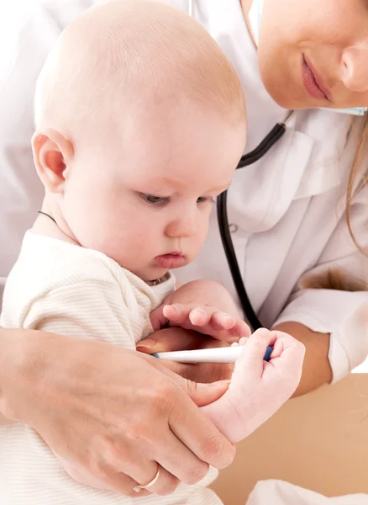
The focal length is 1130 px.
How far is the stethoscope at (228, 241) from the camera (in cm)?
91.8
